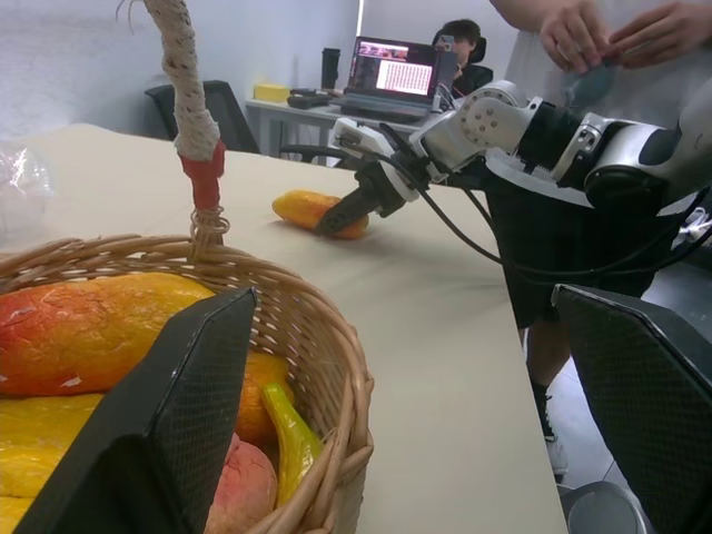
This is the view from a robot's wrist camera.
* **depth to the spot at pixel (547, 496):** 245 mm.
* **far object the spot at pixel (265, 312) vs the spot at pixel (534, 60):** The spot at pixel (534, 60).
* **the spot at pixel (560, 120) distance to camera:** 378 mm.
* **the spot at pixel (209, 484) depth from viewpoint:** 73 mm.
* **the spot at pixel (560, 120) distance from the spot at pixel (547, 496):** 298 mm.
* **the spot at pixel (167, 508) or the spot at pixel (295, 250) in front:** The spot at pixel (167, 508).
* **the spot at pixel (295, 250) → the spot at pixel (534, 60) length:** 585 mm.
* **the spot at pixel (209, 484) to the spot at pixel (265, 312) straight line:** 188 mm.
